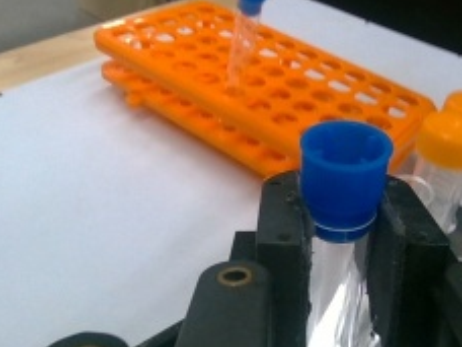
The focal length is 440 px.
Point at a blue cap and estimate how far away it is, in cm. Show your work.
Pixel: (345, 147)
Opposite edges: (346, 120), (346, 240)
Size in pixels = 240 − 120 = 120 px
Physical size ≈ 2.4 cm
Depth = focal length × physical size ÷ size in pixels = 440 × 2.4 ÷ 120 = 8.8 cm
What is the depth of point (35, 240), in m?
0.246
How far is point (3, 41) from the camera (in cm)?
176.3
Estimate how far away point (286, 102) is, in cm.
29.5
